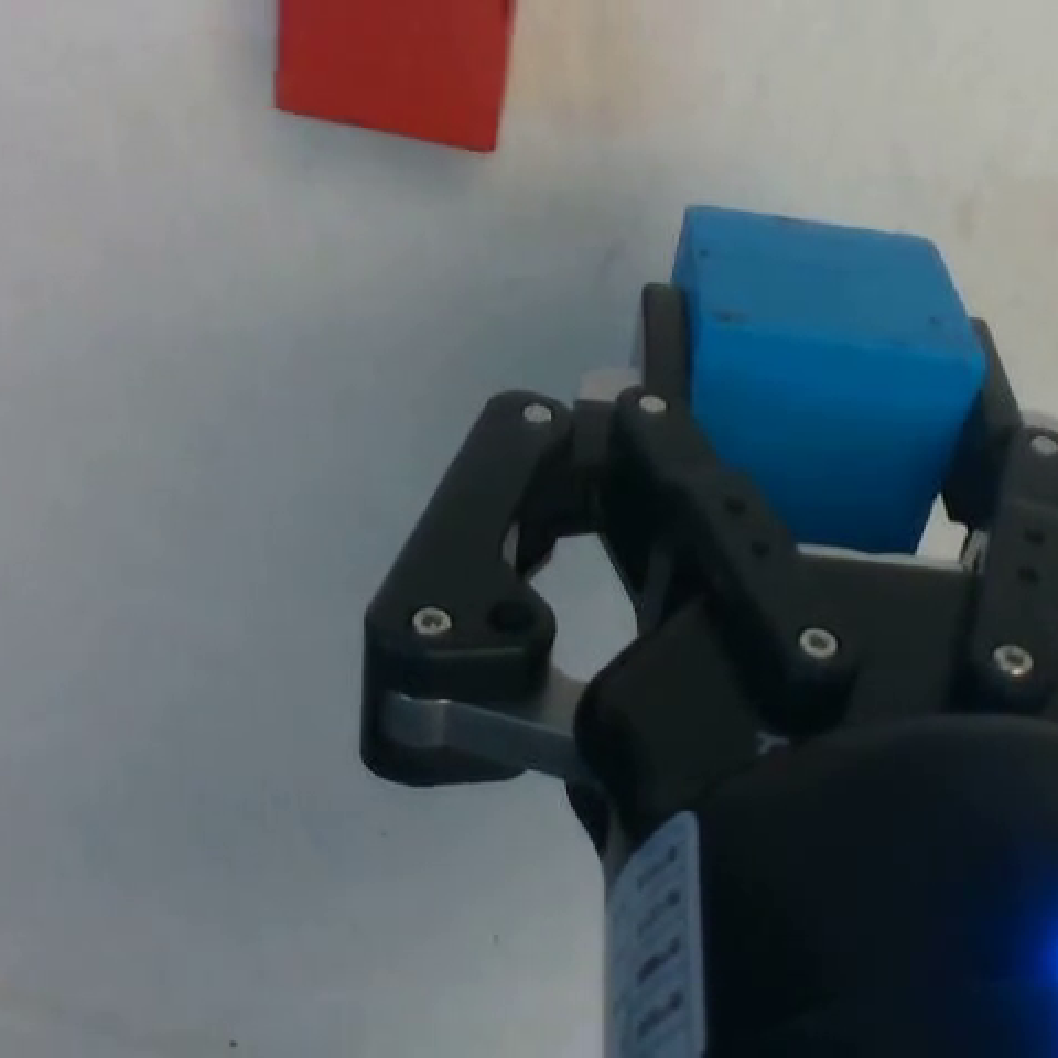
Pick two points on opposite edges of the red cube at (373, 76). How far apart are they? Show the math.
Physical size ~ 4.9 cm
Edges: (276, 76), (505, 76)
Size in pixels = 505 - 276 = 229 px
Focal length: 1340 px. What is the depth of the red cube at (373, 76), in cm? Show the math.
Depth = focal length * physical size / size in pixels = 1340 * 4.9 / 229 = 28.7 cm
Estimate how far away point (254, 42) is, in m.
0.335
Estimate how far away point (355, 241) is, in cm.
36.5
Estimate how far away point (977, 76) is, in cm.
34.3
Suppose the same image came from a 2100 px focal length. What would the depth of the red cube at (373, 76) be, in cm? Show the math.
Depth = focal length * physical size / size in pixels = 2100 * 4.9 / 229 = 44.9 cm
